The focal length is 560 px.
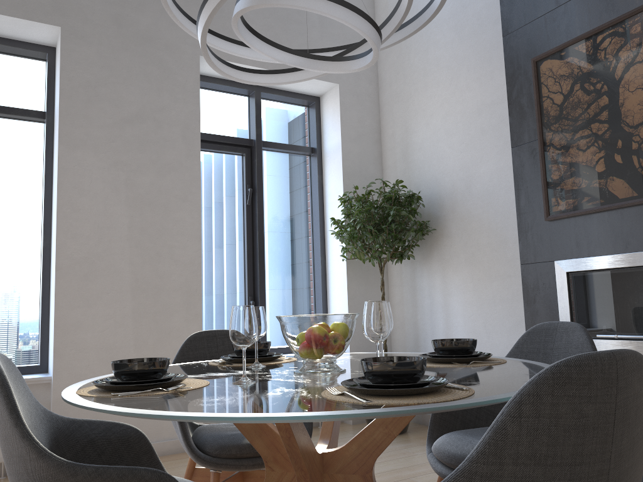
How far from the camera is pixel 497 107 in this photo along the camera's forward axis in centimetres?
402

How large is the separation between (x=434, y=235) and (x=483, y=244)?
536 millimetres

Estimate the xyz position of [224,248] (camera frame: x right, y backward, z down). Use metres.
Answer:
(-0.84, -4.80, 0.06)

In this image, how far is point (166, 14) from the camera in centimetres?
430

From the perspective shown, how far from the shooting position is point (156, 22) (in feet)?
13.9

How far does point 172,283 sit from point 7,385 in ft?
9.20

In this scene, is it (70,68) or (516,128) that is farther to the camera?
(70,68)

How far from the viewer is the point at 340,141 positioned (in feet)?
16.4

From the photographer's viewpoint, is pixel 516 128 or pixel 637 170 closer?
pixel 637 170

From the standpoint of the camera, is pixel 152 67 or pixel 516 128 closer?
pixel 516 128

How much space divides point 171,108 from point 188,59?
0.44 m

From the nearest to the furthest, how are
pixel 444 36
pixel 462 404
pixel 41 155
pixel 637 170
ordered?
pixel 462 404 → pixel 637 170 → pixel 41 155 → pixel 444 36

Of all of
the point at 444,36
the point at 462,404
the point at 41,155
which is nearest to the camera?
the point at 462,404

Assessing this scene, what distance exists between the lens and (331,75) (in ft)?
16.5

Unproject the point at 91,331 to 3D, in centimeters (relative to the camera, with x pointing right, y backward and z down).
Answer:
(-155, -376, 61)

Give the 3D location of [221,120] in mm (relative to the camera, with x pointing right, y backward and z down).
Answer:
(-887, -4934, -1065)

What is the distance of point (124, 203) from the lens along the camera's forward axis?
3968 mm

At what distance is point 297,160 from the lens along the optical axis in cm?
528

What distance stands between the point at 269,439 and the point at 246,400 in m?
0.59

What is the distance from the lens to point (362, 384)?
1283 millimetres

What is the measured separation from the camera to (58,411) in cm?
360

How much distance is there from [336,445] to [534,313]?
1857 mm

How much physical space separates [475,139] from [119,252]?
2728 millimetres
